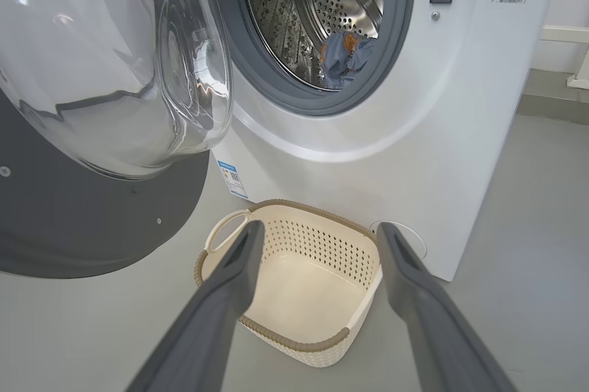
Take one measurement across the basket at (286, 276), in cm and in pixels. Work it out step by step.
True size ~ 22.7 cm
Opposite edges: (259, 336), (318, 209)
Size in pixels = sqrt((318 - 259)**2 + (336 - 209)**2) = 140 px
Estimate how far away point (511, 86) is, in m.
0.269
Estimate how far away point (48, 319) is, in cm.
55.0
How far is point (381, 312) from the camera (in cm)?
47.7
